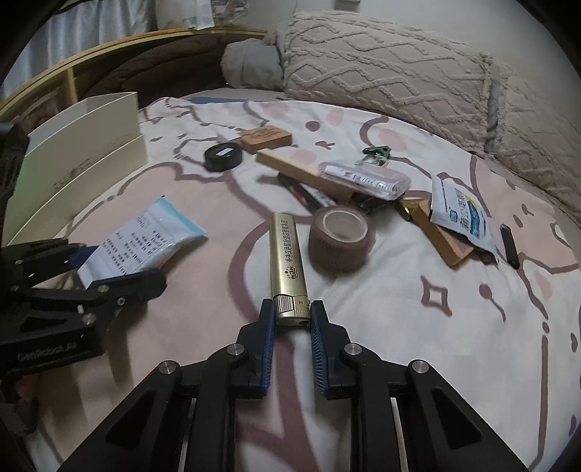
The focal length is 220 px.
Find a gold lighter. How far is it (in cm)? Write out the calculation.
Position in the image: (285, 251)
Edge pixels: (270, 272), (302, 266)
Apparent size = sqrt((302 - 270)^2 + (272 - 266)^2) = 33 px
Real size: about 1.9 cm
Depth = focal length * real size / apparent size = 220 * 1.9 / 33 = 12.7 cm
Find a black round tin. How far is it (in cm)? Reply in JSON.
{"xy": [222, 156], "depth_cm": 23.2}
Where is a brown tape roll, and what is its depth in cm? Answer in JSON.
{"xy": [341, 240], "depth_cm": 12.8}
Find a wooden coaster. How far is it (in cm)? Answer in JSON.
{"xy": [267, 138], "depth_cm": 27.1}
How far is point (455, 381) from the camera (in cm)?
8.5
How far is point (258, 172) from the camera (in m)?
0.227
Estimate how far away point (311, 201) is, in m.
0.184
